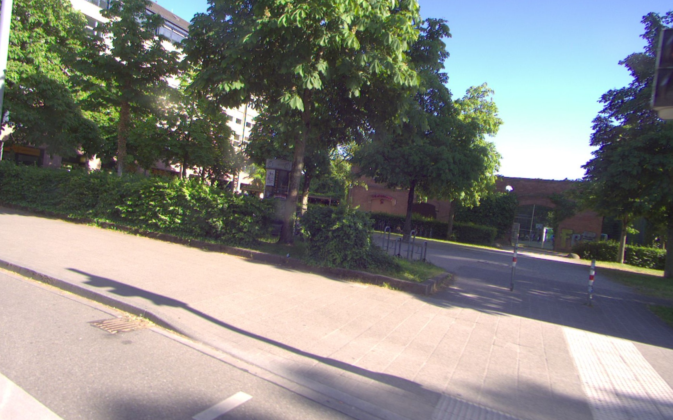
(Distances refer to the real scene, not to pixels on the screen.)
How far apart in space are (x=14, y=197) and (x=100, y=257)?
990 cm

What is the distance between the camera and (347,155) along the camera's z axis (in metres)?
33.5

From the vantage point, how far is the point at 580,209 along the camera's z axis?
27771mm

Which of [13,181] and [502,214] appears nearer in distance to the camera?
[13,181]

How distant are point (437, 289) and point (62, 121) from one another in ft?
57.9

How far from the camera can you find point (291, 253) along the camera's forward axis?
9485 millimetres

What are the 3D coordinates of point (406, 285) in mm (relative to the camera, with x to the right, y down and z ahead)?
(1350, 1395, 7427)

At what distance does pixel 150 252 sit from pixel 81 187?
615 centimetres

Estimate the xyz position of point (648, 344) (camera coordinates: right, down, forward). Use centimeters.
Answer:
(462, 193, 577)

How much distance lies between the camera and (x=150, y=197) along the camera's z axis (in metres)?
11.1

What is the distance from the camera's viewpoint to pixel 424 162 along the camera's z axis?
18.2 metres

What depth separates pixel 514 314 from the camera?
6744 millimetres

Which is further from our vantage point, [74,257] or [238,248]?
[238,248]

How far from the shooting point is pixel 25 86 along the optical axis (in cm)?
1595

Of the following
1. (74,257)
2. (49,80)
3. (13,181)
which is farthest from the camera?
(49,80)

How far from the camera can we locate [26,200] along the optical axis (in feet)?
45.8

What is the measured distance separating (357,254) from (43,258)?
5875mm

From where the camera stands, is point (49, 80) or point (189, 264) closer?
point (189, 264)

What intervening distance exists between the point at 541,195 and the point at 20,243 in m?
37.5

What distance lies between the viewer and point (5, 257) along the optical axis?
6545 millimetres

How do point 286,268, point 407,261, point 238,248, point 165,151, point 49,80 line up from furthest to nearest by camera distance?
point 165,151 > point 49,80 > point 407,261 > point 238,248 > point 286,268

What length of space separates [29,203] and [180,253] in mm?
9046

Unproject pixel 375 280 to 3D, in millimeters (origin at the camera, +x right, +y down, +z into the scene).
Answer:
(780, 1358, 7722)
